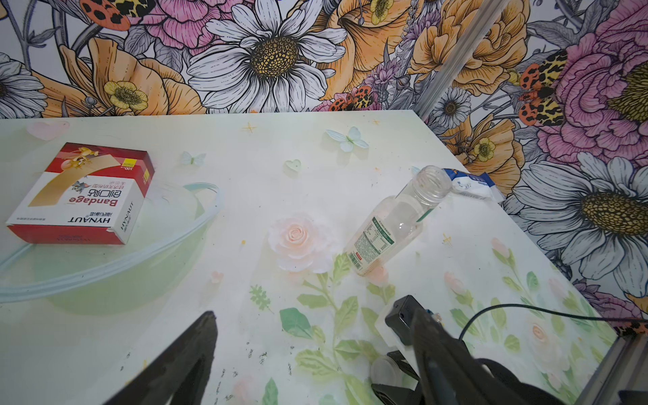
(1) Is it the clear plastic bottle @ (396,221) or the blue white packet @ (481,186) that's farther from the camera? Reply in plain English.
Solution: Between the blue white packet @ (481,186) and the clear plastic bottle @ (396,221), the one that lies farther from the camera is the blue white packet.
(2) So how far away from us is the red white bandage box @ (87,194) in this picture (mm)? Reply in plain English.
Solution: Judging by eye, the red white bandage box @ (87,194) is 297 mm from the camera.
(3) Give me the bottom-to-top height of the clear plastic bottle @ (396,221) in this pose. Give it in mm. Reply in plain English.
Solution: The clear plastic bottle @ (396,221) stands 201 mm high.
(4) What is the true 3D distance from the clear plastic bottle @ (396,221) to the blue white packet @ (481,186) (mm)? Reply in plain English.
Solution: Measured point to point, the clear plastic bottle @ (396,221) and the blue white packet @ (481,186) are 431 mm apart.
